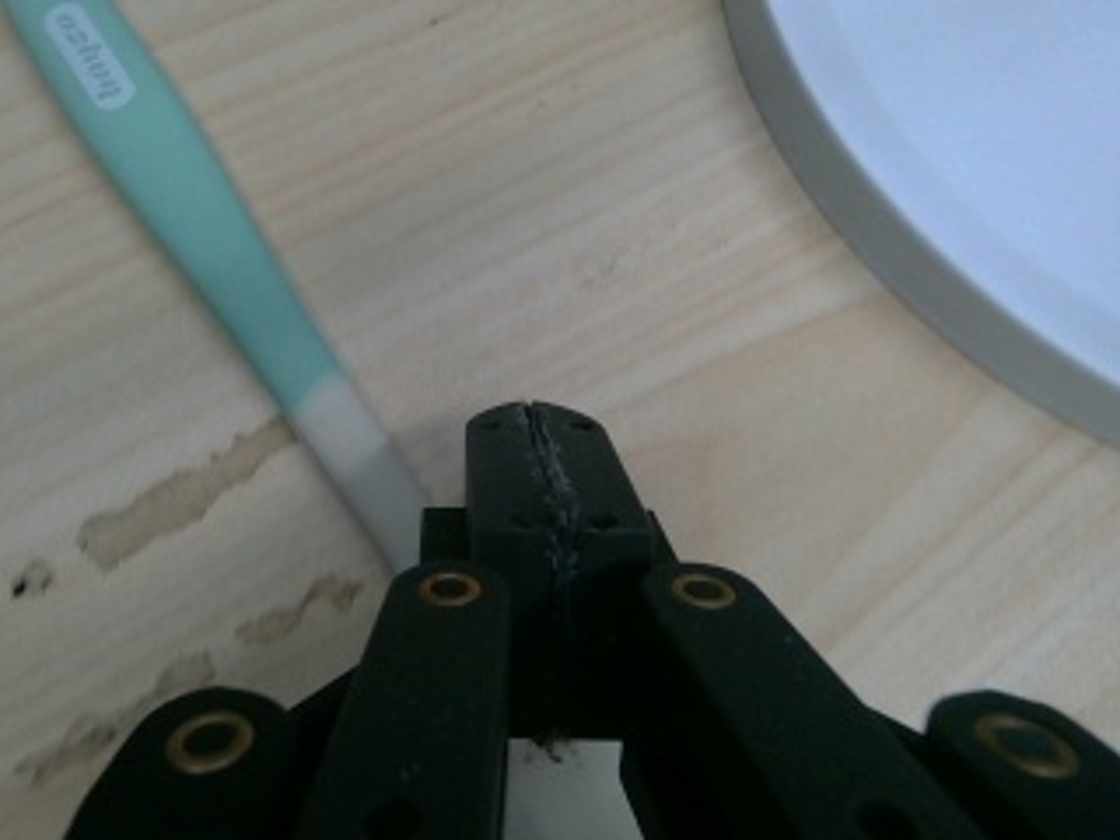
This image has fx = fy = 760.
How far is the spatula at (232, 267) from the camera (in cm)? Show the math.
Actual span ≈ 1.4 cm
Endpoints: (196, 290), (267, 245)
Span in the image = √((267 - 196)² + (290 - 245)²) = 84 px
Depth = focal length × actual span / span in the image = 760 × 1.4 / 84 = 12.7 cm
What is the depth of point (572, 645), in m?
0.078
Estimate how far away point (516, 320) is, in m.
0.124
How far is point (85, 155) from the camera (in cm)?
13.3
